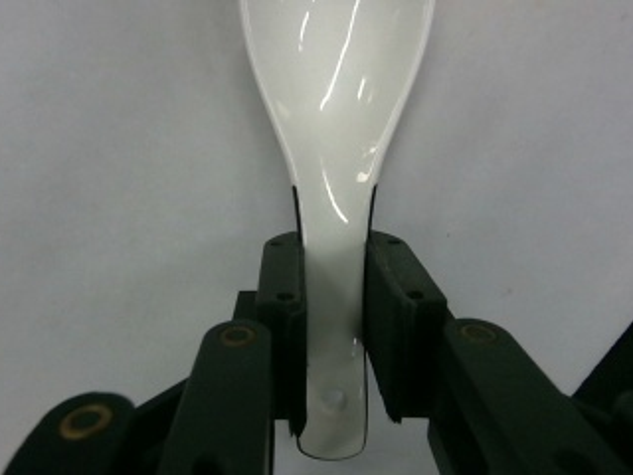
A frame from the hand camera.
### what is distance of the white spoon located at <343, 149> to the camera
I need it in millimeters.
90 millimeters.

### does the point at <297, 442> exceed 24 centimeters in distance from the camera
No.

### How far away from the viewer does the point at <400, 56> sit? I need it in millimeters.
93 millimeters.

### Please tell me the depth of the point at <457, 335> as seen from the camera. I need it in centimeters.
7.0 centimeters.

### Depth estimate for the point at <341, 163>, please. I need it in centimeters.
9.1 centimeters.

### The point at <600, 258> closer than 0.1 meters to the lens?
No.

